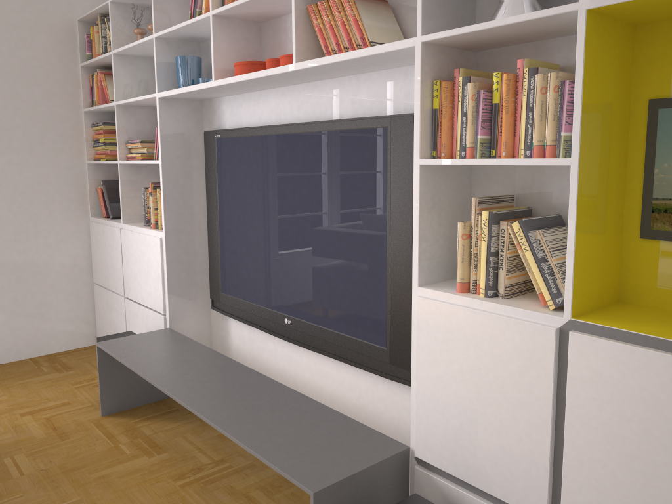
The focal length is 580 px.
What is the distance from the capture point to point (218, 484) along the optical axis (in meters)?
2.62

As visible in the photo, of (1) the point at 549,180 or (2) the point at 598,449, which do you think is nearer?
(2) the point at 598,449

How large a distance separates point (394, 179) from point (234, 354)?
1.79 metres

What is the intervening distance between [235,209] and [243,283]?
0.41 m

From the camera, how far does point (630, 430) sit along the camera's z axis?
144 centimetres

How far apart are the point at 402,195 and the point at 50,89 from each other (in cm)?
319

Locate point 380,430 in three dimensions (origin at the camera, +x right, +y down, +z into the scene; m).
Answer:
(0.20, 0.85, 2.59)

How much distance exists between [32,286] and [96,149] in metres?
1.12

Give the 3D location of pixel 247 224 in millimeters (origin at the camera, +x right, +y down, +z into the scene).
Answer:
(-479, -85, 3133)

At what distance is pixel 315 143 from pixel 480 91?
1.03 meters

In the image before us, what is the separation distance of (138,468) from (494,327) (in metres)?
1.94

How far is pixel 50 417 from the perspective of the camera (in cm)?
331

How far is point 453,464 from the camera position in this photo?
6.20 ft

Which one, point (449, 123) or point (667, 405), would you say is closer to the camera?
point (667, 405)

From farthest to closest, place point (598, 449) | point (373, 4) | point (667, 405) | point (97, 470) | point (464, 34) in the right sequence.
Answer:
1. point (97, 470)
2. point (373, 4)
3. point (464, 34)
4. point (598, 449)
5. point (667, 405)

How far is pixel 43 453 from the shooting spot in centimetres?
291

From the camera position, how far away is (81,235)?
446 cm

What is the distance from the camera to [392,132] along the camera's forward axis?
2.26 m

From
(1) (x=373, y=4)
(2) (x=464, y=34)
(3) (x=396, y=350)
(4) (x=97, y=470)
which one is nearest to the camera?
(2) (x=464, y=34)

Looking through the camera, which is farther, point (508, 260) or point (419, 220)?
point (419, 220)

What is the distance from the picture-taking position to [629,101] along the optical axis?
1.65m

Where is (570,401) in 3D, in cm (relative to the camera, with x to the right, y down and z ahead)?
(63, 43, 155)

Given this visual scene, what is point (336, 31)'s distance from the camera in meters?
2.22
